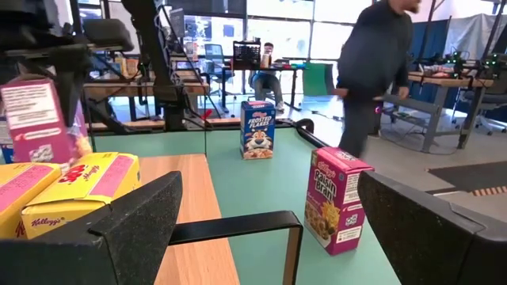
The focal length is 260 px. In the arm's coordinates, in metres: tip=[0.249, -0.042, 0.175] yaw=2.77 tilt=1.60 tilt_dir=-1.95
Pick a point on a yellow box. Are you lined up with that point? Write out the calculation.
Yellow box: pixel (103, 177)
Going straight down, the gripper lands at: (273, 217)
Gap right in the picture ≈ -0.099 m
Gap up in the picture ≈ 0.042 m
Picture right, in the arm's axes = (cos(yaw), sin(yaw)) = (cos(2.77), sin(2.77)) = (-0.932, 0.363)
Picture up, in the arm's axes = (-sin(yaw), cos(yaw)) = (-0.363, -0.932)
Move = gap right * picture right + gap up * picture up = -0.099 * (-0.932, 0.363) + 0.042 * (-0.363, -0.932) = (0.077, -0.075) m
New position = tip + move = (0.249, -0.042) + (0.077, -0.075) = (0.326, -0.117) m
Length of the move = sqrt(0.077^2 + (-0.075)^2) = 0.107 m
Lined up (within 0.02 m)? 0.107 >= 0.02, so no
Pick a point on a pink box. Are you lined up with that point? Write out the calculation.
Pink box: pixel (333, 208)
Going straight down, the gripper lands at: (273, 217)
Gap right in the picture ≈ 0.097 m
Gap up in the picture ≈ 0.176 m
Picture right, in the arm's axes = (cos(yaw), sin(yaw)) = (cos(2.77), sin(2.77)) = (-0.932, 0.363)
Picture up, in the arm's axes = (-sin(yaw), cos(yaw)) = (-0.363, -0.932)
Move = gap right * picture right + gap up * picture up = 0.097 * (-0.932, 0.363) + 0.176 * (-0.363, -0.932) = (-0.154, -0.129) m
New position = tip + move = (0.249, -0.042) + (-0.154, -0.129) = (0.095, -0.171) m
Length of the move = sqrt((-0.154)^2 + (-0.129)^2) = 0.201 m
Lined up (within 0.02 m)? 0.201 >= 0.02, so no
